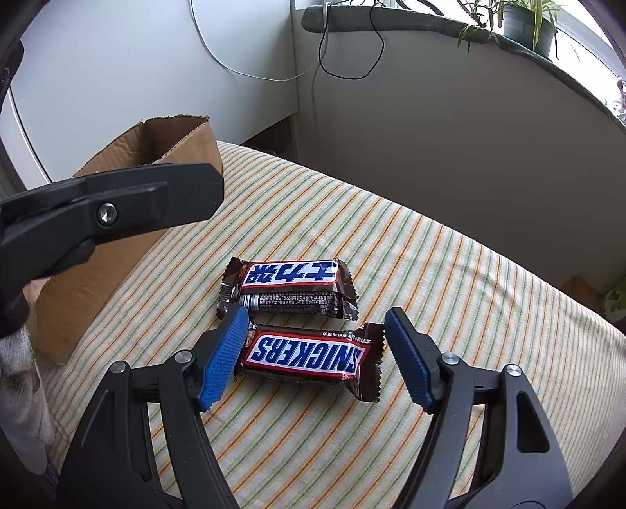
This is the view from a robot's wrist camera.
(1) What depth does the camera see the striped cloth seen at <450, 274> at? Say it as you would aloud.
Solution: fifteen centimetres
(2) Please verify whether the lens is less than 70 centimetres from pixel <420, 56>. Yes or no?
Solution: yes
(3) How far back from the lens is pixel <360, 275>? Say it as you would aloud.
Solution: fifteen centimetres
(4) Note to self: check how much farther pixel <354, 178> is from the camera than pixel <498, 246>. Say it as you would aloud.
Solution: seventeen centimetres
